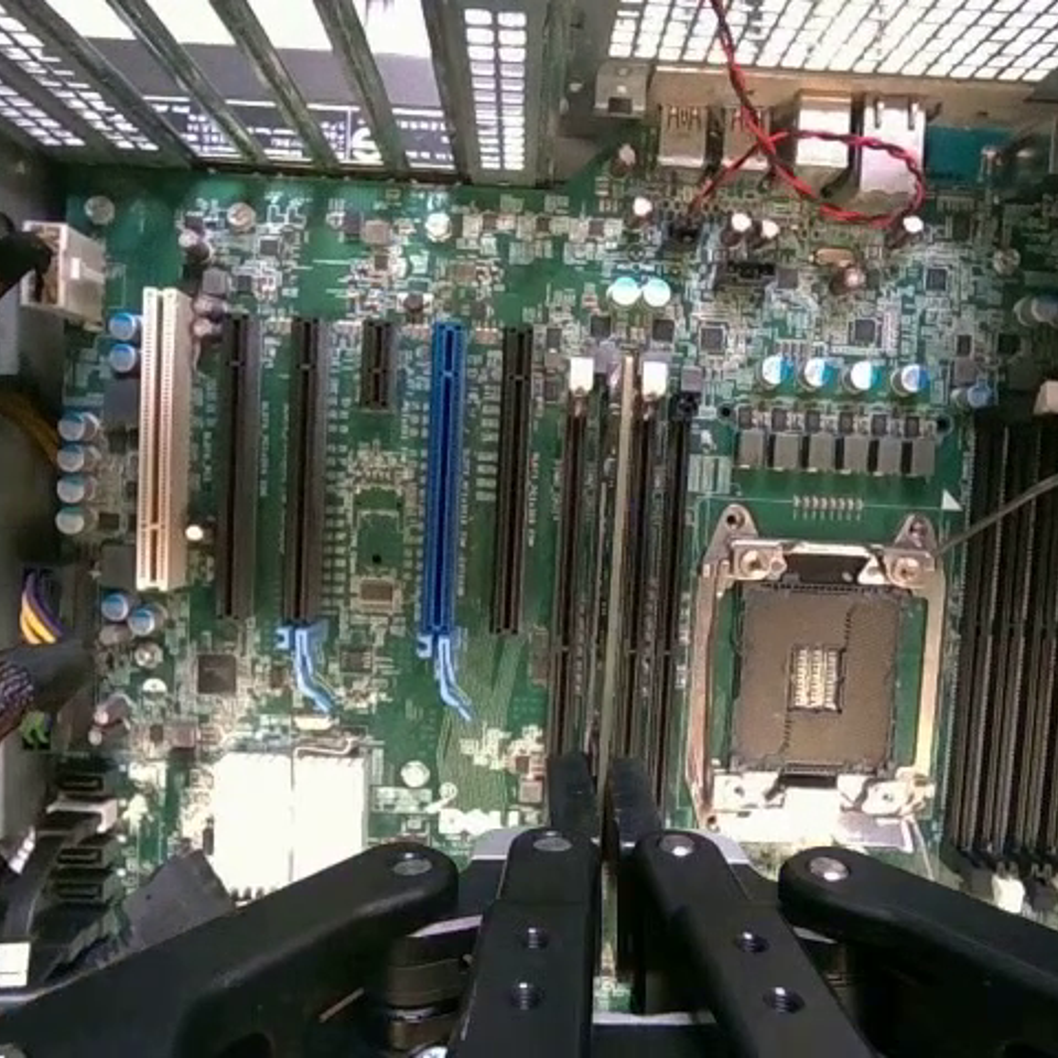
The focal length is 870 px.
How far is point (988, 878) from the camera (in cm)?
25.8
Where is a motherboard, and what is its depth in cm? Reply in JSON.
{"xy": [457, 486], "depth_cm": 26.1}
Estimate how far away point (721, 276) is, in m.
0.257
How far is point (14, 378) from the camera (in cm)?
24.1
